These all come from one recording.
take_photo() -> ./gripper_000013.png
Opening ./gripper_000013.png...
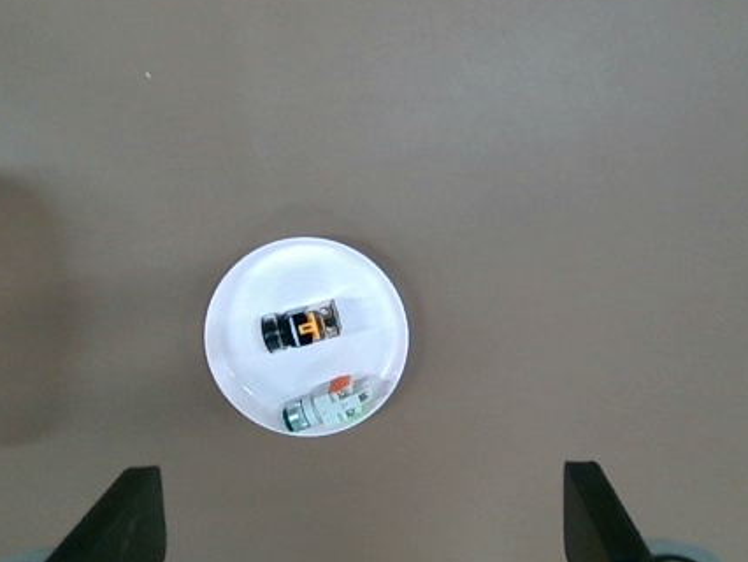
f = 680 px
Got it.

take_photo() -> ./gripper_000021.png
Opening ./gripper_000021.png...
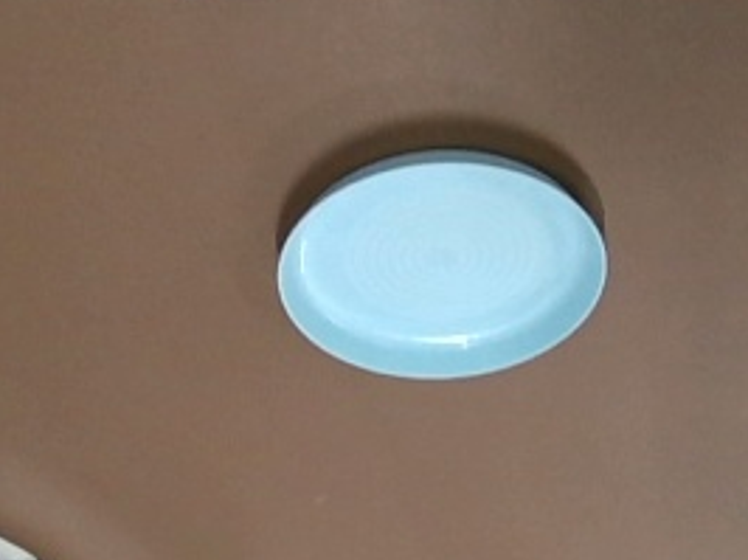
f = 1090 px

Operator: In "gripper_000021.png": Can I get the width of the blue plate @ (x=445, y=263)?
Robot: 18.8cm
